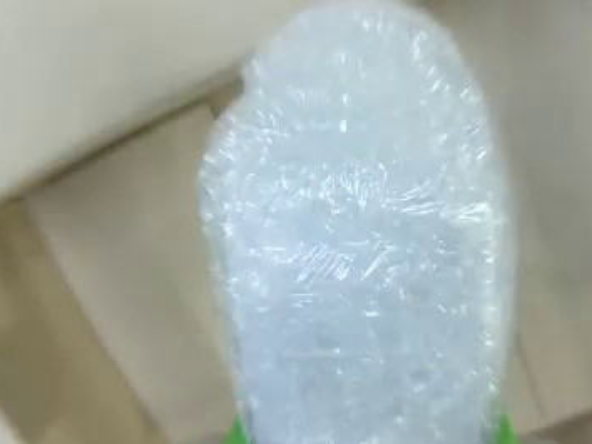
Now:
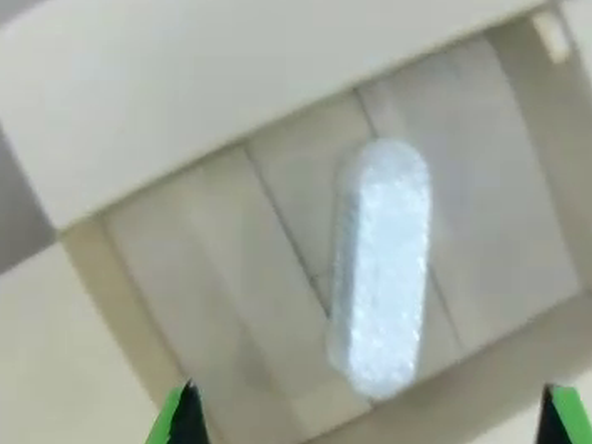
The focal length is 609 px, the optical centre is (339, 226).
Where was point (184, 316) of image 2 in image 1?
[140, 341]
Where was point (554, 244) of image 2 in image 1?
out of view
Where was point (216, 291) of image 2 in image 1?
[180, 313]
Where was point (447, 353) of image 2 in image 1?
[525, 419]
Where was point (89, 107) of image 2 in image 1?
out of view
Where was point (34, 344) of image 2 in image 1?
out of view
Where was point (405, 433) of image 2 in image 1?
out of view
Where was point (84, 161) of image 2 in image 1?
out of view
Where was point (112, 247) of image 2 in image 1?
[40, 245]
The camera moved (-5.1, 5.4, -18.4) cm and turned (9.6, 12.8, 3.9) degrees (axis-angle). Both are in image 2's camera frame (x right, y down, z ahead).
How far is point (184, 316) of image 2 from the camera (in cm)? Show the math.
Match in image 1: (140, 341)
Lens distortion: too large to triangulate
Estimated depth: about 45.7 cm
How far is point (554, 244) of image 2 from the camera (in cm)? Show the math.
Match in image 1: out of view, so can't triangulate
Estimated depth: about 50.8 cm
